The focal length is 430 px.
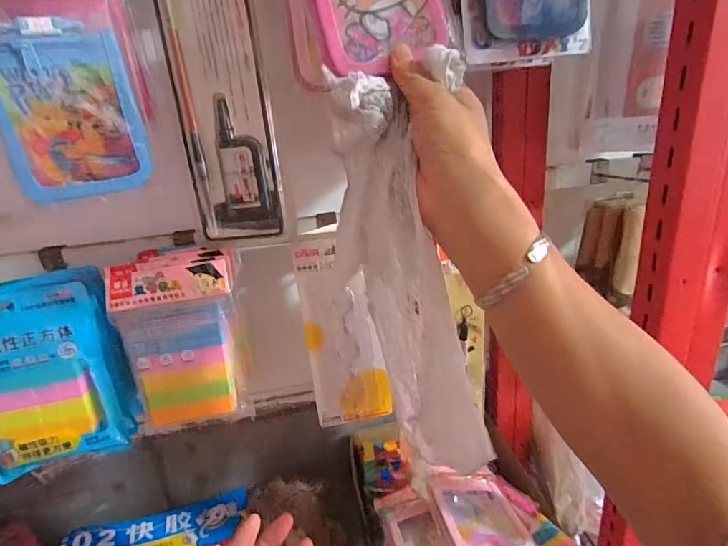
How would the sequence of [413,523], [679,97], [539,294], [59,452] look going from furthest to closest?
[413,523]
[59,452]
[679,97]
[539,294]

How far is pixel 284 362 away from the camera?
0.653m

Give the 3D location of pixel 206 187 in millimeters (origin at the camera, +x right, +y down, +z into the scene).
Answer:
(-144, -78, 395)

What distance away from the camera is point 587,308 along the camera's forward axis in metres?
0.242

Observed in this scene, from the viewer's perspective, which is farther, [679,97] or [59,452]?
[59,452]

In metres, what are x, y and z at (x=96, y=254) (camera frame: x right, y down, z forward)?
(-0.303, -0.021, 0.493)

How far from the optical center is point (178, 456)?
670mm

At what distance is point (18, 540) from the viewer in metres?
0.601

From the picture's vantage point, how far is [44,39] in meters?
0.287

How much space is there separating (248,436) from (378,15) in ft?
2.008

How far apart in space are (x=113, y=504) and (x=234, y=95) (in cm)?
65.7

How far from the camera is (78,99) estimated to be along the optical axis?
304 millimetres

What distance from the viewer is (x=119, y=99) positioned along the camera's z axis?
0.316 m

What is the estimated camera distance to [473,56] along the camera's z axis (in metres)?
0.350

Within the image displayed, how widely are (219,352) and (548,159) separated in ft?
1.493

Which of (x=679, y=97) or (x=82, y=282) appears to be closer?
(x=679, y=97)

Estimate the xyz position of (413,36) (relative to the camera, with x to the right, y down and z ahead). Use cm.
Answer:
(3.5, -16.5, 30.3)

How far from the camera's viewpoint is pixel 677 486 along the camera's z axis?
21.6cm

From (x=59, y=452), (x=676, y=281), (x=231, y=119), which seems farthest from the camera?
(x=59, y=452)

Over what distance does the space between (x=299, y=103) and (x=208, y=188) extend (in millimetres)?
116

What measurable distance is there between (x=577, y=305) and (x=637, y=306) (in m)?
0.138

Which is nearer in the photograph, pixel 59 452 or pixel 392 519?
pixel 59 452

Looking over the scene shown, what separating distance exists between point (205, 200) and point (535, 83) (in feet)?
1.288
